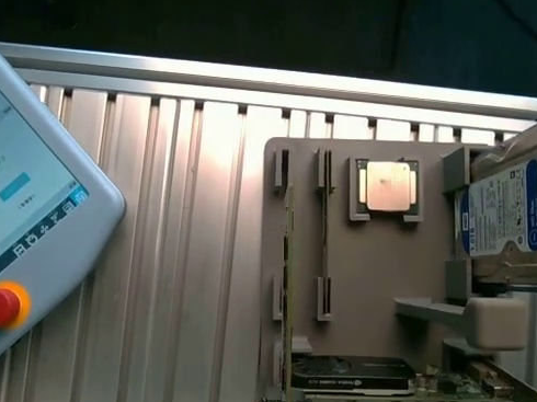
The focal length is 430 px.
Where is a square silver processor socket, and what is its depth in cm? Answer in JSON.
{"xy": [386, 182], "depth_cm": 36.8}
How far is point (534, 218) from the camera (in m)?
0.268
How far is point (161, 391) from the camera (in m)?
0.371
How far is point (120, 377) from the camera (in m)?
0.371
